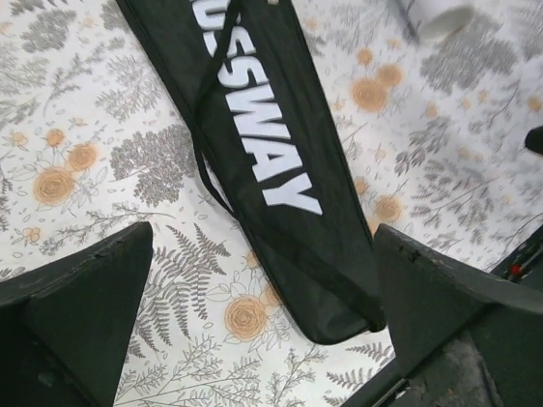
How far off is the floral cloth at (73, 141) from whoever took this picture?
40.3 cm.
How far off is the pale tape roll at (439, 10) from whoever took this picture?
43.3 cm.
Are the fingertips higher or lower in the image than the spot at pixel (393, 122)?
Lower.
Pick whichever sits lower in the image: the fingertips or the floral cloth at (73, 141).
The fingertips.
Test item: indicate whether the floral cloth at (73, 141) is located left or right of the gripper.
Left.
